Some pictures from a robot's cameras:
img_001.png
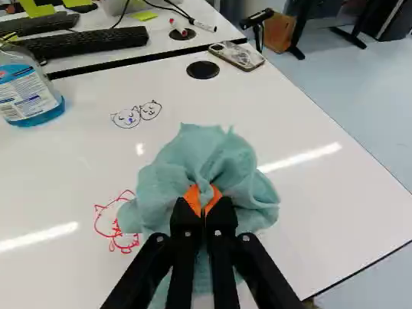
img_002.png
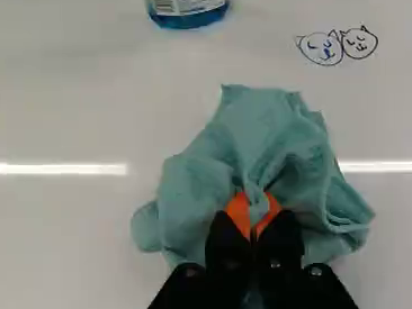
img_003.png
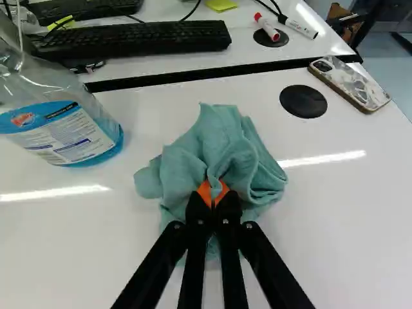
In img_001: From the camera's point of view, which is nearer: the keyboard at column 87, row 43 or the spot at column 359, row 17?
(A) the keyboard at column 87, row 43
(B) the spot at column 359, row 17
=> A
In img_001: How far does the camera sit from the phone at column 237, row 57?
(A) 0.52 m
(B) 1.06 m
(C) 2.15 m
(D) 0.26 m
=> A
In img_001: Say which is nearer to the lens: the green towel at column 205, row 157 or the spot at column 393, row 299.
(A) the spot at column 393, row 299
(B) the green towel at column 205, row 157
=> B
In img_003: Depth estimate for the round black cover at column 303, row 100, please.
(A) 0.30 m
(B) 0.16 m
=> A
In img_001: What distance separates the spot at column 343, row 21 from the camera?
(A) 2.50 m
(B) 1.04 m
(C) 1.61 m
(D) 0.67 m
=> A
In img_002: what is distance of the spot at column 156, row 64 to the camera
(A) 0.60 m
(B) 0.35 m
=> B
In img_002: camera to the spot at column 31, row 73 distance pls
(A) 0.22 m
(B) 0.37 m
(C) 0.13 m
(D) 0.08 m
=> B
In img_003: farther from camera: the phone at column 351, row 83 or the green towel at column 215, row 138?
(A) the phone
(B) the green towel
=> A
